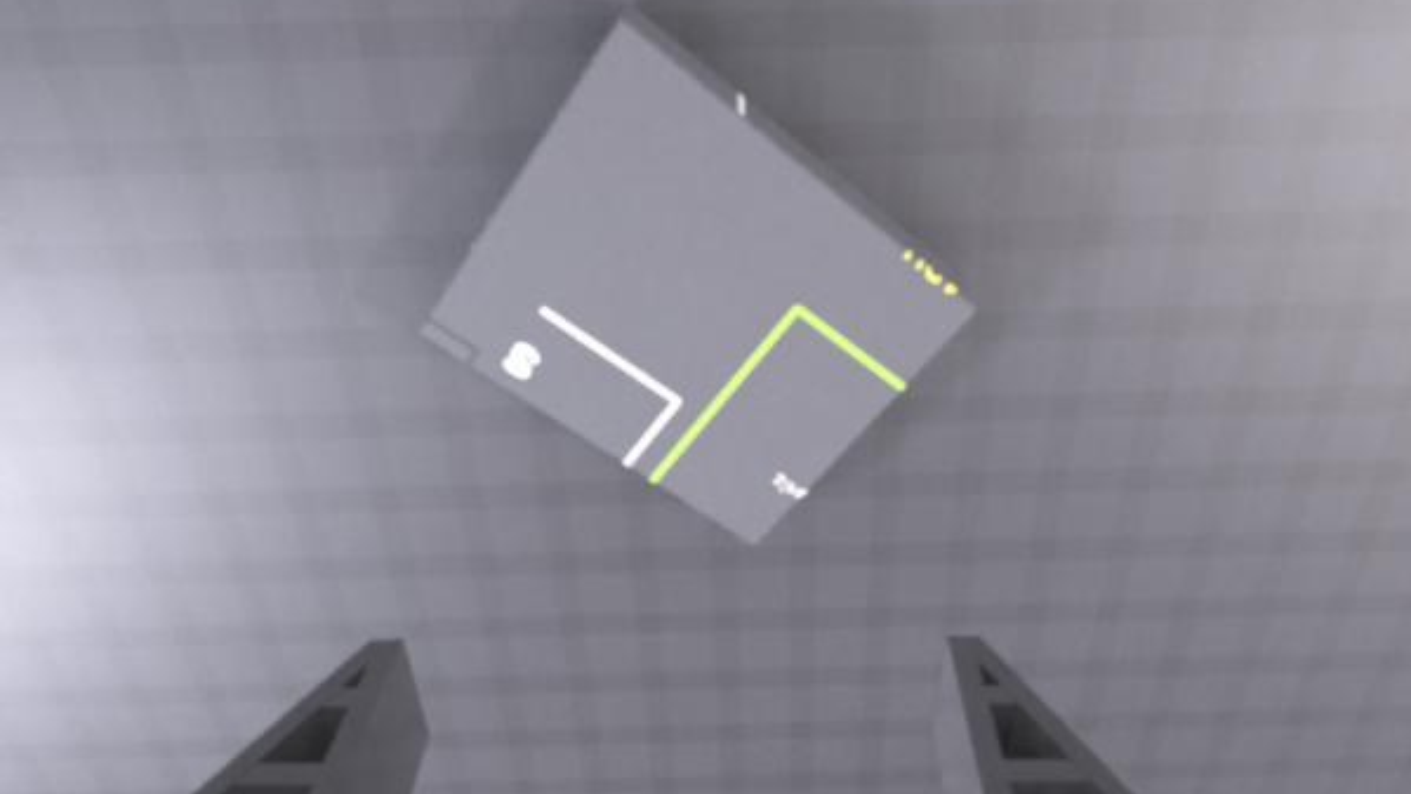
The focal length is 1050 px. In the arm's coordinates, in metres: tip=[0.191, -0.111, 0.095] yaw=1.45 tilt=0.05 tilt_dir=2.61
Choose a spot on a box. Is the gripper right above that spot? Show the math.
Box: at (696, 288)
Going straight down, the gripper lands at: (706, 235)
Gap right in the picture ≈ -0.003 m
Gap up in the picture ≈ -0.015 m
Picture right, in the arm's axes = (cos(yaw), sin(yaw)) = (cos(1.45), sin(1.45)) = (0.121, 0.993)
Picture up, in the arm's axes = (-sin(yaw), cos(yaw)) = (-0.993, 0.121)
Move = gap right · picture right + gap up · picture up = -0.003 · (0.121, 0.993) + (-0.015) · (-0.993, 0.121) = (0.015, -0.005) m
New position = tip + move = (0.191, -0.111) + (0.015, -0.005) = (0.206, -0.116) m
Length of the move = √(0.015² + (-0.005)²) = 0.016 m
Lined up (within 0.02 m)? 0.016 < 0.02, so yes
